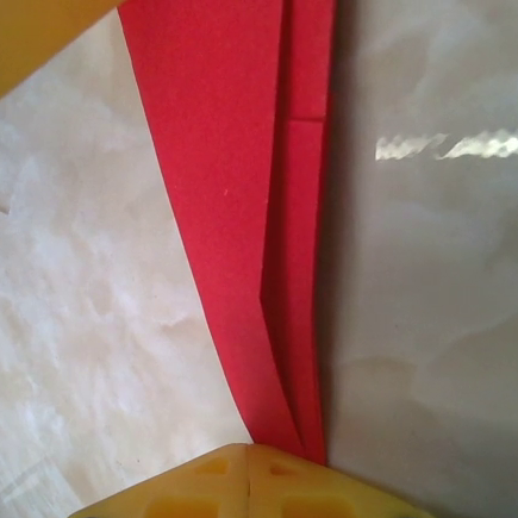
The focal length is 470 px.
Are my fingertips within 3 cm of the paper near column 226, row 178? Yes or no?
no
